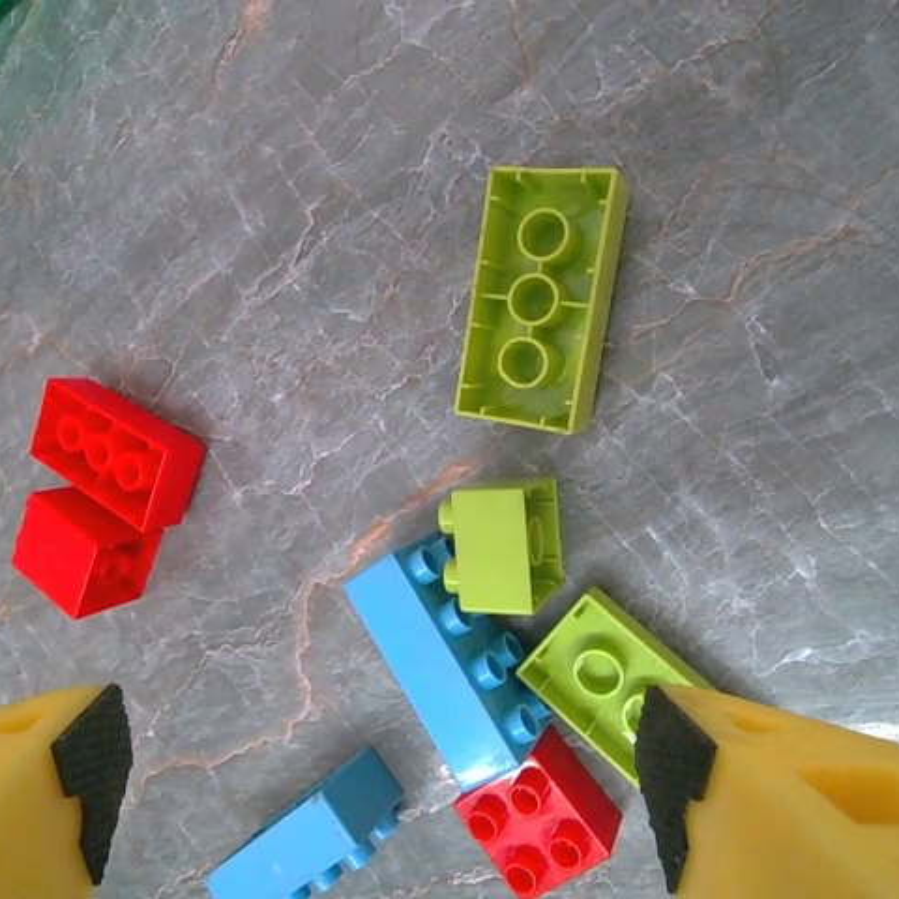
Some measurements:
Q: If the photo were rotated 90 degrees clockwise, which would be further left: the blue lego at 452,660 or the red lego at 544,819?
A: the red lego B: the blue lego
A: A
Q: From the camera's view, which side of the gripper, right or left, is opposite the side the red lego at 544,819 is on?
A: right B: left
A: B
